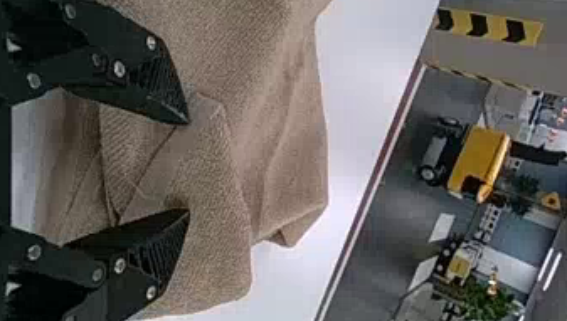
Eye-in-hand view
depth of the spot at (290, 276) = 43.9cm.
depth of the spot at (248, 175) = 31.9cm.
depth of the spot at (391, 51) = 45.2cm.
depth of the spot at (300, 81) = 32.6cm.
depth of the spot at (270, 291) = 41.1cm.
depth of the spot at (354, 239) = 305.2cm.
